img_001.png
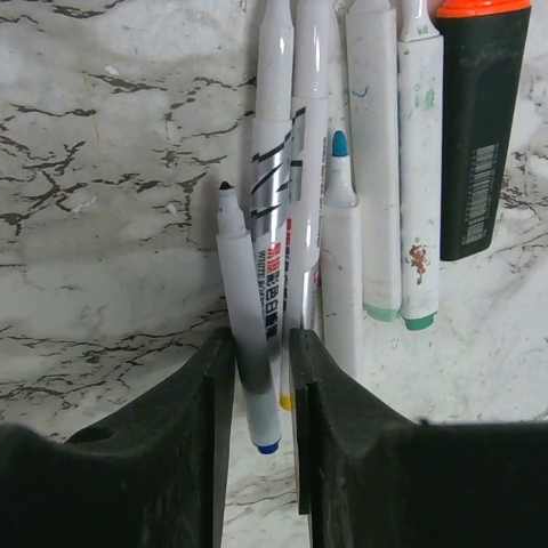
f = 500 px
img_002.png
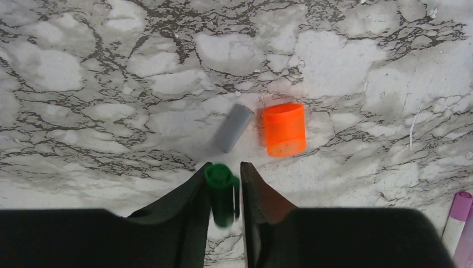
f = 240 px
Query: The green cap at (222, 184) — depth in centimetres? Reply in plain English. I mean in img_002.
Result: The green cap at (222, 184) lies at roughly 12.5 cm from the camera.
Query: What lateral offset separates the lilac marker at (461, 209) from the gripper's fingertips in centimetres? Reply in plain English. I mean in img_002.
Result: The TCP must translate sideways to align with the lilac marker at (461, 209), by 23.1 cm to the right.
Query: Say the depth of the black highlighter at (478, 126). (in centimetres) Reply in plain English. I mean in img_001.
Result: The scene depth at the black highlighter at (478, 126) is 13.9 cm.
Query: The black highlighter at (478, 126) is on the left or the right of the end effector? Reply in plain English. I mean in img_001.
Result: The side of the gripper that the black highlighter at (478, 126) is on is the right.
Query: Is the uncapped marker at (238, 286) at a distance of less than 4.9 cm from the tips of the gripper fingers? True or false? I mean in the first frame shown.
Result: true
